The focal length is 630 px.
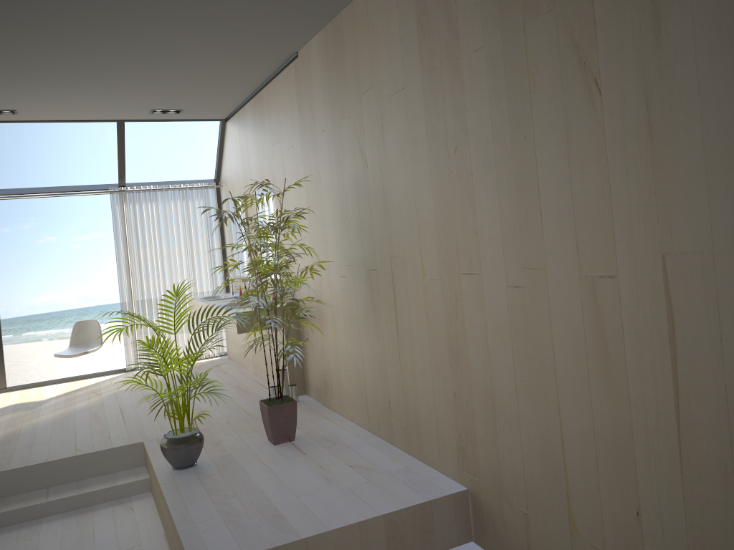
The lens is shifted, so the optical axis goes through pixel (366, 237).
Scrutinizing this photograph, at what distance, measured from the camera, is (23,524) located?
12.8ft

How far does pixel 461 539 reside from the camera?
315cm

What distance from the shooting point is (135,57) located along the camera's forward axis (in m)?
4.63

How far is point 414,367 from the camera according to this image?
3585 mm

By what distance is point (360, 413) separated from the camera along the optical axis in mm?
4361

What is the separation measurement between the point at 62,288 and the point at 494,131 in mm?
15990

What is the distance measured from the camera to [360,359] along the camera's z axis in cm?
427

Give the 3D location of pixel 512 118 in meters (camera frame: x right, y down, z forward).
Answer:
(0.60, -0.49, 2.62)

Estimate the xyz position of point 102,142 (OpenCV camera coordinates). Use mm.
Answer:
(-6960, -2500, 16718)

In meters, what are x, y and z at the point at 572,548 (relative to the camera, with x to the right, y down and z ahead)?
(0.81, 1.24, 2.52)

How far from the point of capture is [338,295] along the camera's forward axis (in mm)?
4535

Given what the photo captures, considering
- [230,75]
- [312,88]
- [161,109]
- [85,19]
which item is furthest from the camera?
[161,109]

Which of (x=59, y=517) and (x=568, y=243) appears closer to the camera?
(x=568, y=243)

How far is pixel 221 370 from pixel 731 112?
5.94 m

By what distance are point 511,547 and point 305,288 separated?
2.75 meters

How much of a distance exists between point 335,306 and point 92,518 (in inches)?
79.8

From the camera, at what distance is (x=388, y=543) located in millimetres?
2976

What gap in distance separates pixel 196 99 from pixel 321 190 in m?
2.18

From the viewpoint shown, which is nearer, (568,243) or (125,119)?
(568,243)

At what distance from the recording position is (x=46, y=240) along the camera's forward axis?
53.0 feet

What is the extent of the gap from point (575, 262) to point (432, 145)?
3.62ft

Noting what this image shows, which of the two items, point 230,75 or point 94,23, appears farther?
point 230,75

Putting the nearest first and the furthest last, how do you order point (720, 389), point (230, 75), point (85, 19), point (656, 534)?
point (720, 389)
point (656, 534)
point (85, 19)
point (230, 75)
